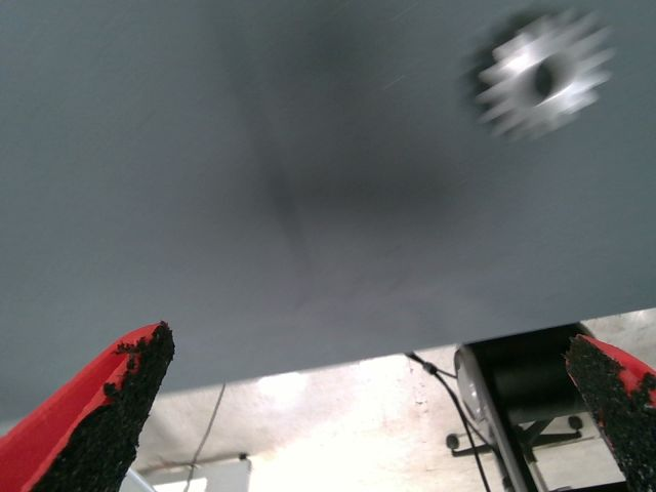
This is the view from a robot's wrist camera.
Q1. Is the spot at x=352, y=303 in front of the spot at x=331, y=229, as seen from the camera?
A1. no

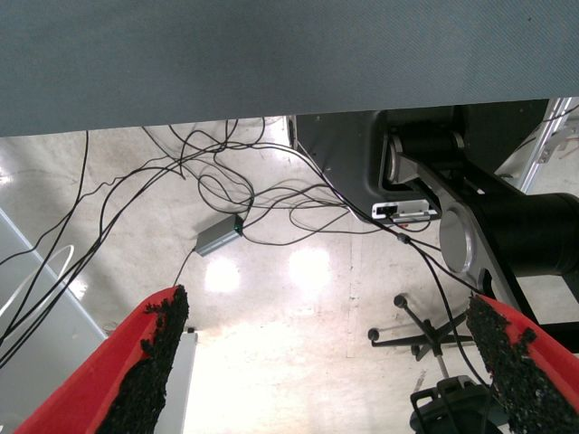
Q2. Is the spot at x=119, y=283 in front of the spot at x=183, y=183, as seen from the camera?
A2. no

